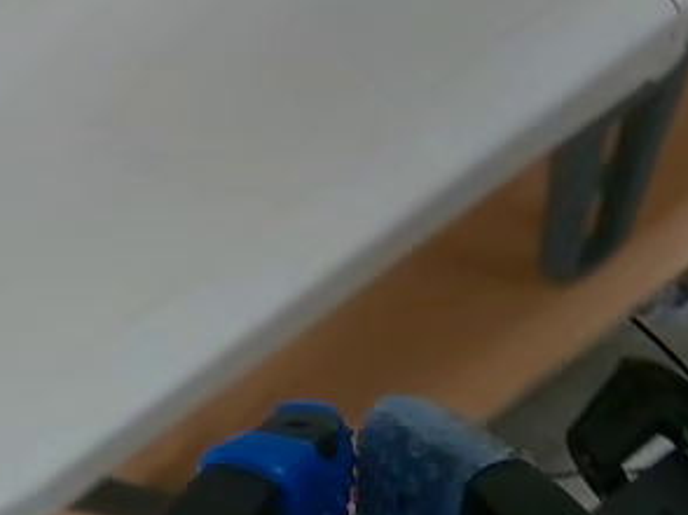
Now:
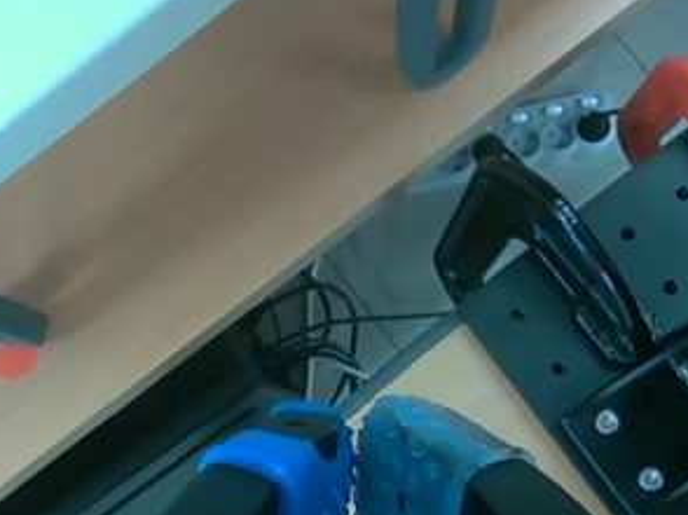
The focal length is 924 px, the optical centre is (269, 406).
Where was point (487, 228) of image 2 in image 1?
[631, 422]
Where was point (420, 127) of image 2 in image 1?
[560, 323]
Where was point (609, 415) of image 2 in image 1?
out of view
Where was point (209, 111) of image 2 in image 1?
[352, 304]
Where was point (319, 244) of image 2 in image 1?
hidden
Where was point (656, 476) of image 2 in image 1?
out of view
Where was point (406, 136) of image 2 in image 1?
[546, 332]
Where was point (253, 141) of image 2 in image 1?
[395, 334]
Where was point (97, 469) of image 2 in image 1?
out of view
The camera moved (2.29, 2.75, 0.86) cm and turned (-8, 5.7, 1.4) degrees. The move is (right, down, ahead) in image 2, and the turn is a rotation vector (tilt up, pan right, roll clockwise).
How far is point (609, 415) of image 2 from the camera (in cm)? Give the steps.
Match in image 1: out of view, so can't triangulate
Depth ≈ 39.3 cm
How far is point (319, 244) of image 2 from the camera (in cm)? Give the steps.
Match in image 1: hidden, so can't triangulate
Depth ≈ 44.3 cm
